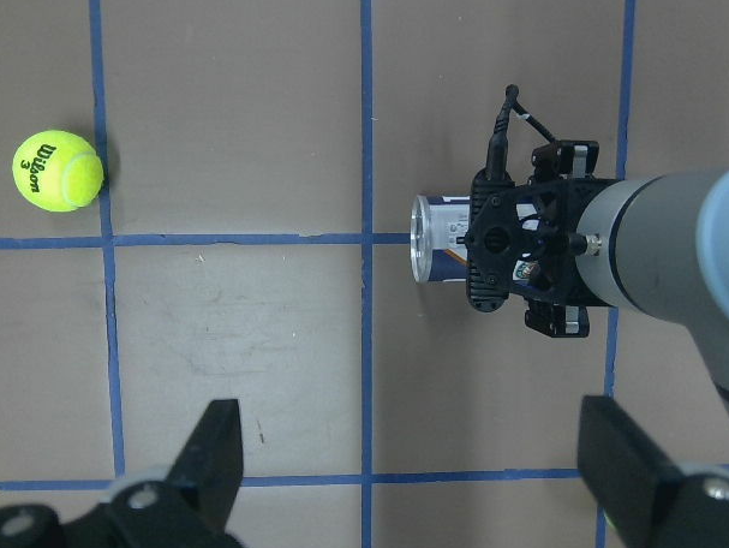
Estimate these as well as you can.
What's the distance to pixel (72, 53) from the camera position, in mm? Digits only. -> 494
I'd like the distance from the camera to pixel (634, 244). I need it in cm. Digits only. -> 24.3
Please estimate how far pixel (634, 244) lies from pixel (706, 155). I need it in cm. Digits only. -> 36.4
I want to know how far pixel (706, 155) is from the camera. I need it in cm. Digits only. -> 52.6
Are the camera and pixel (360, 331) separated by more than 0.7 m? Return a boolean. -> False
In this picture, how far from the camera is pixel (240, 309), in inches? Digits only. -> 20.7
